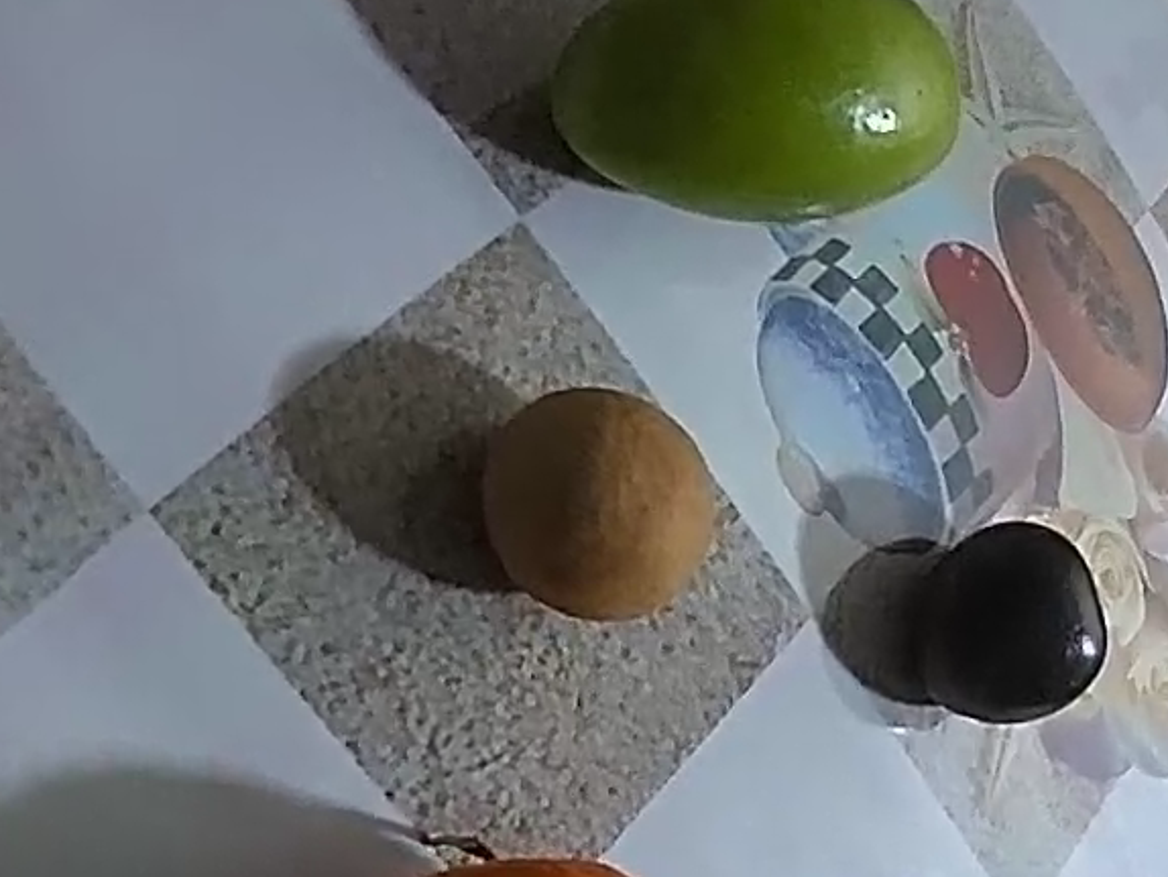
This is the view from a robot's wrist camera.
| the tan round fruit located at (603, 511) depth from viewpoint | 5.2 inches |
| the tan round fruit located at (603, 511) aperture needed | 1.0 inches |
